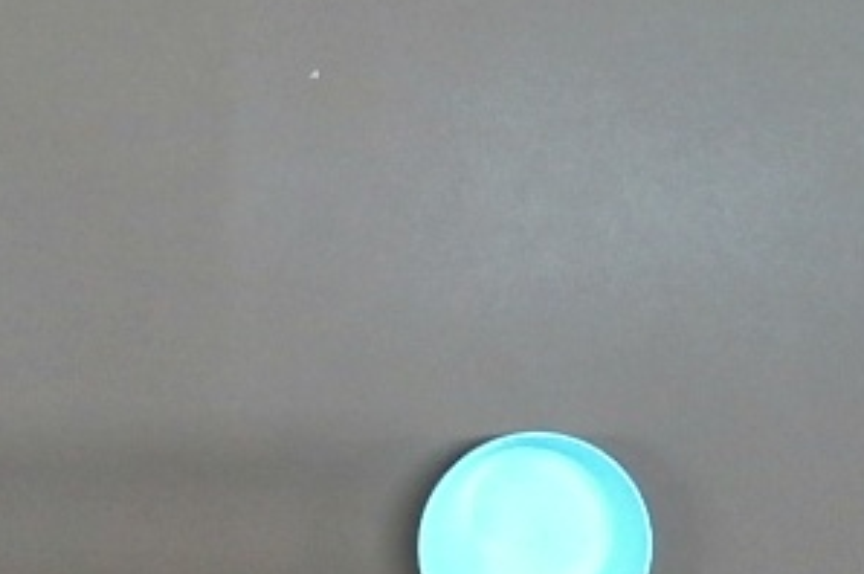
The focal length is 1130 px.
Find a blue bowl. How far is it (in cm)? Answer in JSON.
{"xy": [534, 546], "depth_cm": 61.3}
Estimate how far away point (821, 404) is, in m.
0.61
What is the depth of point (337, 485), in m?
0.63
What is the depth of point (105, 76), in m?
0.60
